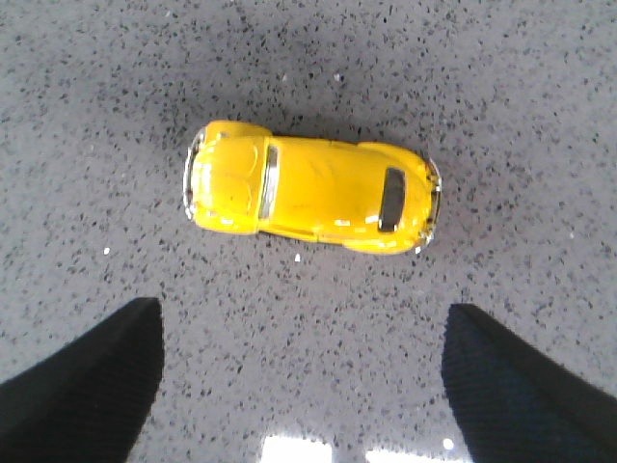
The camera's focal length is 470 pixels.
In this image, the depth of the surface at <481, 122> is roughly 221mm.
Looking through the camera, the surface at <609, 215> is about 219mm away.
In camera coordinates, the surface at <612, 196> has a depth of 219mm.
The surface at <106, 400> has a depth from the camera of 86mm.
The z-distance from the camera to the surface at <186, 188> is 206mm.
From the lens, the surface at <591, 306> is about 220mm away.
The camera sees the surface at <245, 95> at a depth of 225mm.
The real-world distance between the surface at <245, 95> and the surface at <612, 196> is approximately 176mm.
